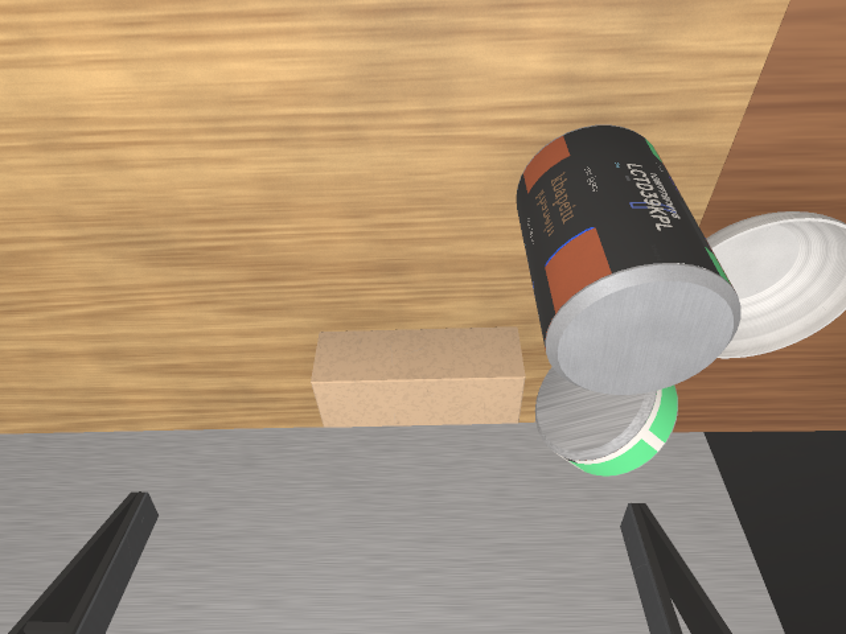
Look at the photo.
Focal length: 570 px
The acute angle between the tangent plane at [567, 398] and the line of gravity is 0 degrees.
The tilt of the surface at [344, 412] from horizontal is 0 degrees.
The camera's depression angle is 44 degrees.
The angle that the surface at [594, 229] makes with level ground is 90 degrees.
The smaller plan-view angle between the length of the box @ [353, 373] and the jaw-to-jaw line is 2 degrees.
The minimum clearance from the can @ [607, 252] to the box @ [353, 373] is 71 mm.
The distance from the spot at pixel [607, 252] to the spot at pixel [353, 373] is 189 mm.
